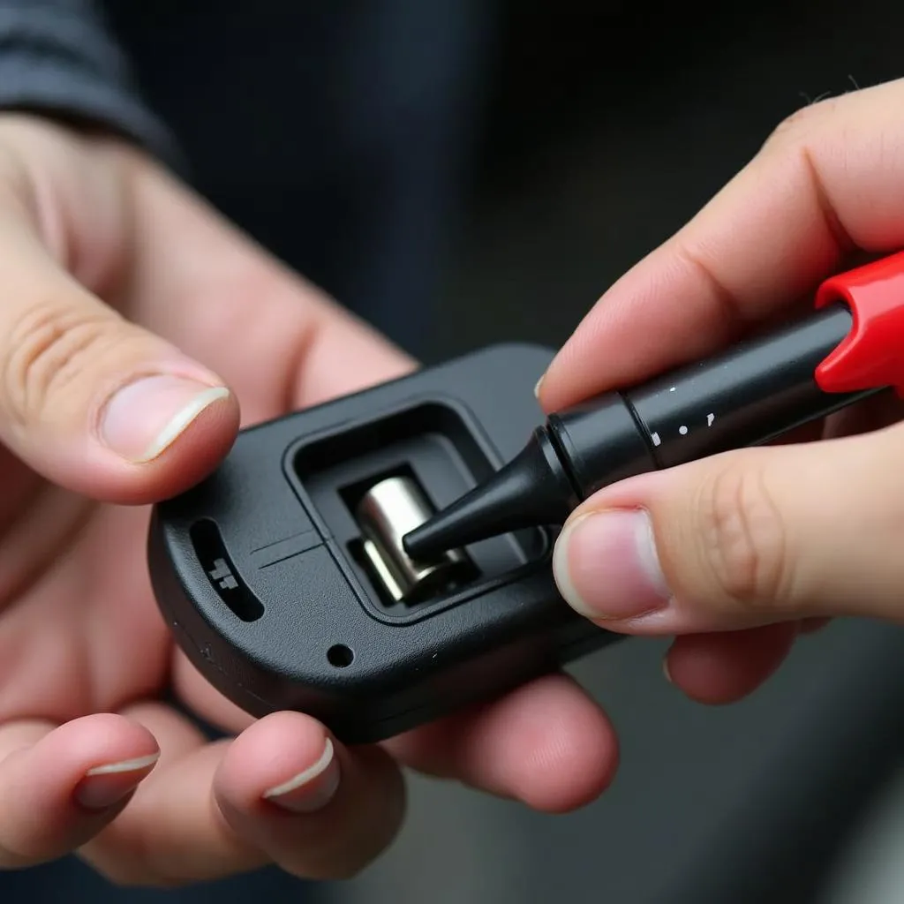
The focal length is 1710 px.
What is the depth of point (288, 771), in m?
0.21
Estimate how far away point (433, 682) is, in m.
0.21
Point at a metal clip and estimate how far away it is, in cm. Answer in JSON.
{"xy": [387, 547], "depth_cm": 22.6}
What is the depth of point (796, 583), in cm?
19.0
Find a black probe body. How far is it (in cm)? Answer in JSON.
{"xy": [649, 432], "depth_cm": 21.0}
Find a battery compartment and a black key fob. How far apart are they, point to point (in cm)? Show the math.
Battery compartment: pixel (438, 479), depth ~ 23.9 cm
Black key fob: pixel (343, 561), depth ~ 22.1 cm
Gap across the image ~ 1.6 cm
Depth gap = 23.9 - 22.1 = 1.8 cm
Total distance = sqrt(gap across the image**2 + depth gap**2) = sqrt(1.6**2 + 1.8**2) = 2.4 cm
